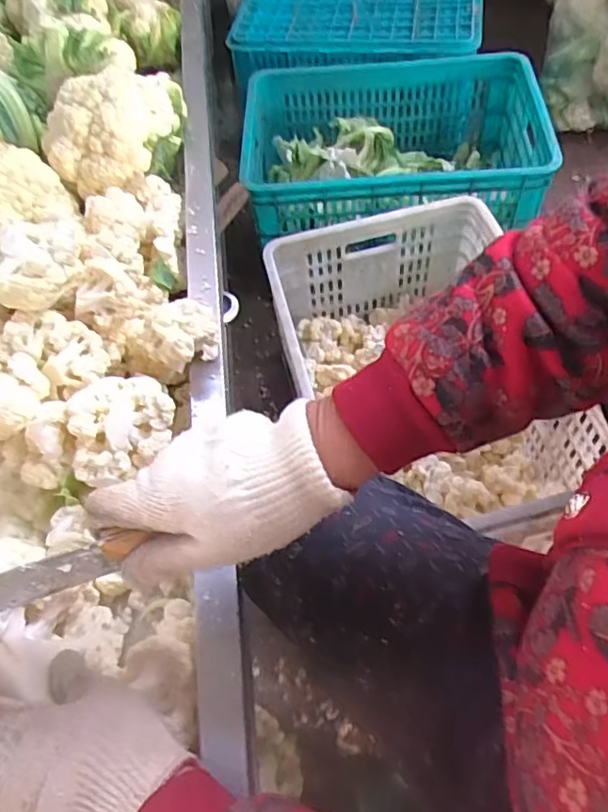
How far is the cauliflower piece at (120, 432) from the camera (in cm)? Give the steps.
Edges: (112, 376), (112, 484)
True size ~ 9.2 cm
Apparent size = 484 - 376 = 108 px
Focal length ~ 600 px
Depth = focal length * true size / apparent size = 600 * 9.2 / 108 = 51.1 cm
